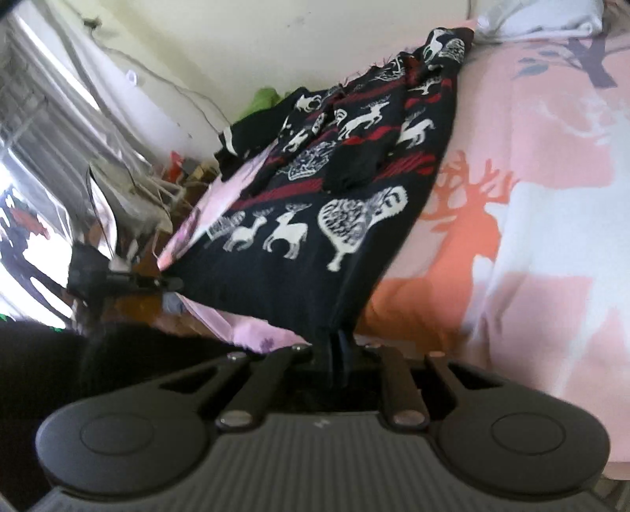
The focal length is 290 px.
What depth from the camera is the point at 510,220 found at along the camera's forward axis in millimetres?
127

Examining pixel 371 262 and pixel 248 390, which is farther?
pixel 371 262

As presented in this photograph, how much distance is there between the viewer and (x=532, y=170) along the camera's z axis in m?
0.131

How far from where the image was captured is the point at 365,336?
0.168 m

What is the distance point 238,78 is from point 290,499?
3.114 feet

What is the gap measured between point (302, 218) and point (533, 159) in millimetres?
196

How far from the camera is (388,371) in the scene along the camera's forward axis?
7.7cm

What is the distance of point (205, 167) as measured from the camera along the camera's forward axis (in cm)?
98.2

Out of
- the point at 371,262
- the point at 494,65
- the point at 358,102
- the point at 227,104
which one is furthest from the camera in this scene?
the point at 227,104

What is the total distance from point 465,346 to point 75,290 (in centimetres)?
40.1

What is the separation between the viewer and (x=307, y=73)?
0.626 metres

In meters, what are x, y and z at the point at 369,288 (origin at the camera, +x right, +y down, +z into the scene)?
(0.026, 0.014, 0.169)

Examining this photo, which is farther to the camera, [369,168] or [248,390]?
[369,168]

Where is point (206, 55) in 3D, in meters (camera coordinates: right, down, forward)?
(-0.367, -0.648, 0.681)

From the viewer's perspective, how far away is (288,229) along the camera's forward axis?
270mm

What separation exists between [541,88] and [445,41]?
0.162 meters

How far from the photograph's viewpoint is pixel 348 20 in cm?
45.3

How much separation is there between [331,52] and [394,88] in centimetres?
38.3

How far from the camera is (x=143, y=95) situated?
79.1cm

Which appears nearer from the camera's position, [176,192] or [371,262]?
[371,262]

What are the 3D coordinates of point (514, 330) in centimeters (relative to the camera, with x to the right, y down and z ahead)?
(7.9, 2.7, 10.0)

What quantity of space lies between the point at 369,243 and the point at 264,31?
70.3 cm

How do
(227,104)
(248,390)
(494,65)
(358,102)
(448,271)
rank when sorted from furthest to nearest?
(227,104), (358,102), (494,65), (448,271), (248,390)
